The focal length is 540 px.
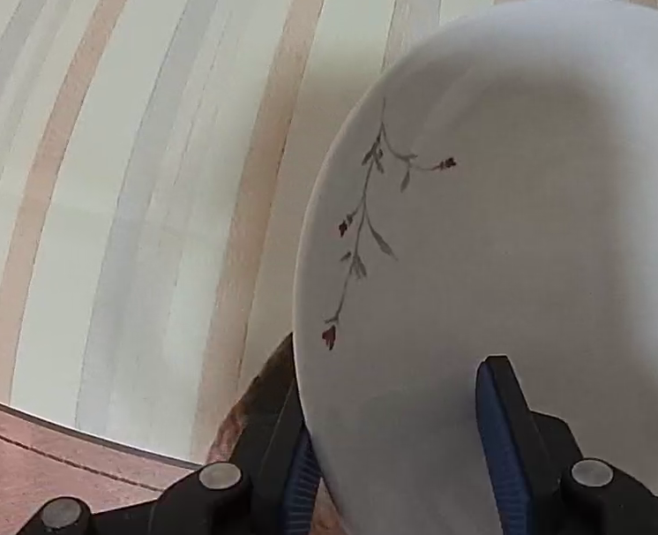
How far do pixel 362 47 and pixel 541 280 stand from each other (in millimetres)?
113

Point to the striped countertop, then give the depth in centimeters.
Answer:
(131, 71), 19.9 centimeters

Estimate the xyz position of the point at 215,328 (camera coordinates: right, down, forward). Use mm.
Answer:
(-39, 21, 183)

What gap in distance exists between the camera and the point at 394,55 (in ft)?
0.65

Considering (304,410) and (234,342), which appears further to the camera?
(234,342)

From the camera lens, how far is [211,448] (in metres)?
0.18

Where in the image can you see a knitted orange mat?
[265,397]

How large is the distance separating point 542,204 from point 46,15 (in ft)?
0.74

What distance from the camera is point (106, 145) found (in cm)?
19.4

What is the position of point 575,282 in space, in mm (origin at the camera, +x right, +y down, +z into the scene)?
(79, 6, 162)

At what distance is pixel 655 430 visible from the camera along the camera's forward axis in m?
0.15

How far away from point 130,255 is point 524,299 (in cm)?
13.6

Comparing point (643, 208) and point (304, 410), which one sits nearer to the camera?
point (304, 410)

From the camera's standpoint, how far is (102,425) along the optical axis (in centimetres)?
17.7

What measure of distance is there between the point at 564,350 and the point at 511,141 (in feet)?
0.22

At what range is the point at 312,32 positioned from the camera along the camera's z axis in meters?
0.20

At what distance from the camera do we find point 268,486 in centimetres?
8.1

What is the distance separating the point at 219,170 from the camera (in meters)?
0.19
